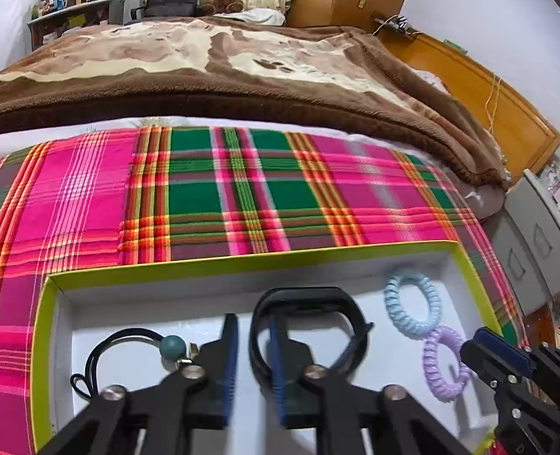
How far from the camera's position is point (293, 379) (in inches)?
2.93

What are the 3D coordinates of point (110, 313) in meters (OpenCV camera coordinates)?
(-0.086, 0.043, 0.108)

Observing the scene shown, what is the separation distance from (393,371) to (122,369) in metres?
0.153

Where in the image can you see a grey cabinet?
(542, 242)

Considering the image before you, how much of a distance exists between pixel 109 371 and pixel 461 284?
0.820ft

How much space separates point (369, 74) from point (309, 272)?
3.940 feet

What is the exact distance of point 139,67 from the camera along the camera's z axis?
45.2 centimetres

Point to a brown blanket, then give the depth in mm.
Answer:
(214, 88), 335 mm

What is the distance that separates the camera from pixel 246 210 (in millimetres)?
184

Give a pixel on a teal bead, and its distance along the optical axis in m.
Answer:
[172, 346], 0.102 m

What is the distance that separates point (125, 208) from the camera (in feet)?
0.518

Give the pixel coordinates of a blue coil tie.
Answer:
(392, 301)

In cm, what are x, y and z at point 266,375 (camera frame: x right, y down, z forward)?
(-0.5, 6.9, 10.9)

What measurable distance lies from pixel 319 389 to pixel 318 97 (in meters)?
0.428

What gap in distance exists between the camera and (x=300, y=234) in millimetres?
183

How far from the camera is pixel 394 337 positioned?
148 millimetres

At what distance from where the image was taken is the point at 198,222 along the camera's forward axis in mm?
167

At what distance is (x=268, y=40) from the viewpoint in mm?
975

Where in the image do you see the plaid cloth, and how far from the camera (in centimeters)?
[193,199], 17.8 centimeters

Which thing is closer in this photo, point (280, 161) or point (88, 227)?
point (88, 227)

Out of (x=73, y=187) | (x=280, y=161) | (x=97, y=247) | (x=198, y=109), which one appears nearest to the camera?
(x=97, y=247)

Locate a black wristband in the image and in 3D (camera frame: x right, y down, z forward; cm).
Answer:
[312,297], at (1.7, 3.6, 13.2)

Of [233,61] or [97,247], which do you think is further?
[233,61]
